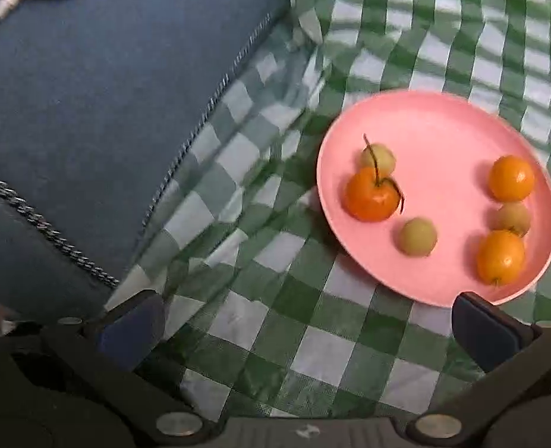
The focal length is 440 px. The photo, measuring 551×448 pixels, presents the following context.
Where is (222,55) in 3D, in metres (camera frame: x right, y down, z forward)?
(-0.042, -0.129, 0.322)

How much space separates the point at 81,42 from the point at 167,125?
0.080 metres

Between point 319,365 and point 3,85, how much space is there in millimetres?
240

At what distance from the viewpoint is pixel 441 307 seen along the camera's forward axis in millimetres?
288

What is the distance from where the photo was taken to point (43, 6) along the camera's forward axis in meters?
0.202

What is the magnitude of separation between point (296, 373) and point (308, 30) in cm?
29.0

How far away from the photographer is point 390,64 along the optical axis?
0.404m

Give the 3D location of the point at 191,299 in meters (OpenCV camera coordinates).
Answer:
(-0.052, 0.047, 0.269)

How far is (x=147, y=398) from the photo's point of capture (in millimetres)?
70

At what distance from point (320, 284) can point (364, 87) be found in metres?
0.198

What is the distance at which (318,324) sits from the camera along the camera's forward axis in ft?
0.920

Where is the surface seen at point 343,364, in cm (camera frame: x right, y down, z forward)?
(4.2, 9.0, 26.8)

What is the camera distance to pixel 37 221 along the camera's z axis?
18.3cm

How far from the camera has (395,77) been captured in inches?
15.66

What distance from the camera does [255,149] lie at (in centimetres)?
30.7

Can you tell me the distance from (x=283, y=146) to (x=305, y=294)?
11.7 centimetres

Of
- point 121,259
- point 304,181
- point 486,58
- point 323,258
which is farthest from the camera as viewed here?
point 486,58

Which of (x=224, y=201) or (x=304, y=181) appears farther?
(x=304, y=181)

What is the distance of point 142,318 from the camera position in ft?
0.410

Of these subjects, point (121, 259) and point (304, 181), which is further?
point (304, 181)

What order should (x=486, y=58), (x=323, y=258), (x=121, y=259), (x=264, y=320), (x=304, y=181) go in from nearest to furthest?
(x=121, y=259)
(x=264, y=320)
(x=323, y=258)
(x=304, y=181)
(x=486, y=58)

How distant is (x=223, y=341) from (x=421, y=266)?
0.477 ft

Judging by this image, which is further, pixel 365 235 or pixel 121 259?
pixel 365 235
